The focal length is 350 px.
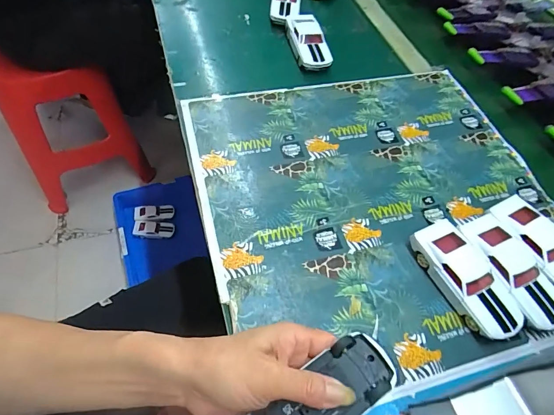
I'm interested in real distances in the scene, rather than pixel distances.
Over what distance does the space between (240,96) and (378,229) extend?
289 millimetres

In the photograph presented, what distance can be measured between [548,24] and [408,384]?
2.383ft

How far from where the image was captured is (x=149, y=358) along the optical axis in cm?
26.6

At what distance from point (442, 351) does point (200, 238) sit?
3.225ft

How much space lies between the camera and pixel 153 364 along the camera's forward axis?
0.863ft

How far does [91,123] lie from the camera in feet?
5.299

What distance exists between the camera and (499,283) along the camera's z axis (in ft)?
1.202

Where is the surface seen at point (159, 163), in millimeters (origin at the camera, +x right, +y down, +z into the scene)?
(-470, -174, 1398)

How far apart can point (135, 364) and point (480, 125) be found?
21.80 inches

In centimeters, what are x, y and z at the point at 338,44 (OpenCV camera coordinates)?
(11.5, -30.5, 65.6)

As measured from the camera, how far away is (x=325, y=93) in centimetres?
55.5

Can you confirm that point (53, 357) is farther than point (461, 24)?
No

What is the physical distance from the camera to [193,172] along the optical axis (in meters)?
0.450

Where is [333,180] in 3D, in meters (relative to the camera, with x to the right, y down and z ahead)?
(0.074, -0.036, 0.457)

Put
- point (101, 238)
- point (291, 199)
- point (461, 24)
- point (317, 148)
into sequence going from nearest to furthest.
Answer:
1. point (291, 199)
2. point (317, 148)
3. point (461, 24)
4. point (101, 238)

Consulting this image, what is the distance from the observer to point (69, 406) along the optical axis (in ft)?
0.931

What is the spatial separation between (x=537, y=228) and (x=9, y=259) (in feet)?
4.498

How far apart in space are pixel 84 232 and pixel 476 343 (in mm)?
1203

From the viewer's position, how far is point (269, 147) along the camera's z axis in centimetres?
48.3

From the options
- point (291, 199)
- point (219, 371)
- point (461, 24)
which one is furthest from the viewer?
point (461, 24)

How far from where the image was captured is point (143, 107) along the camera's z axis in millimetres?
1327

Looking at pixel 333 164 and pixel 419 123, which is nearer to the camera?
pixel 333 164

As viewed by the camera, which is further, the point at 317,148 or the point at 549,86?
the point at 549,86
